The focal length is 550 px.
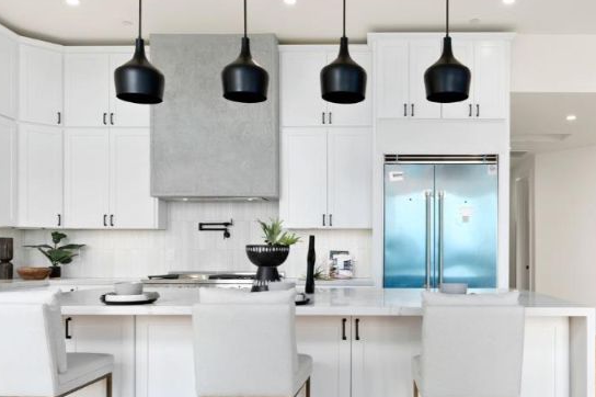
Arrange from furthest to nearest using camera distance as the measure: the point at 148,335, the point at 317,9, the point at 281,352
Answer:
the point at 317,9 → the point at 148,335 → the point at 281,352

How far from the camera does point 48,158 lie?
538cm

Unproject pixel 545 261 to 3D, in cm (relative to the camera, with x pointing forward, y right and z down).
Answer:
(779, 371, 95)

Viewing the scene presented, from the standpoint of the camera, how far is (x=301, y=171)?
5.14 m

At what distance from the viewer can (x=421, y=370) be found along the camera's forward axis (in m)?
2.21

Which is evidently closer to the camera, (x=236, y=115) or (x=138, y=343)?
(x=138, y=343)

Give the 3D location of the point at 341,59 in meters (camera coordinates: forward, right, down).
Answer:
(2.84, 0.24, -0.68)

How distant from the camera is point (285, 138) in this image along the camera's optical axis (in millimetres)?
5190

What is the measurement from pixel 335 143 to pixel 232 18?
1.34 metres

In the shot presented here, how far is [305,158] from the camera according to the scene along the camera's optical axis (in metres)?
5.15

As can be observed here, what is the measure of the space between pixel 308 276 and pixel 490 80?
9.20 feet

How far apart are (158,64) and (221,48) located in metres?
0.57

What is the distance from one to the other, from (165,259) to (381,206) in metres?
2.23

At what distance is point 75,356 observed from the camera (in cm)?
269

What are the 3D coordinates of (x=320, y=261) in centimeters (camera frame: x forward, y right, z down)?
(531, 25, 63)

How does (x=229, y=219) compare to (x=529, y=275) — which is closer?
(x=229, y=219)

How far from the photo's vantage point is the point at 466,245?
4536mm

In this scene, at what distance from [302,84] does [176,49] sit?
1123 mm

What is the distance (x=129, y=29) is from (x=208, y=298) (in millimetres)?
3578

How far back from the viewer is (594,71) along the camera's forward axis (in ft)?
15.9

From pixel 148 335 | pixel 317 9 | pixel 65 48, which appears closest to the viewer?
pixel 148 335

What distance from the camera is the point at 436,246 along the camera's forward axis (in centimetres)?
456

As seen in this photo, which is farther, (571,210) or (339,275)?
(571,210)
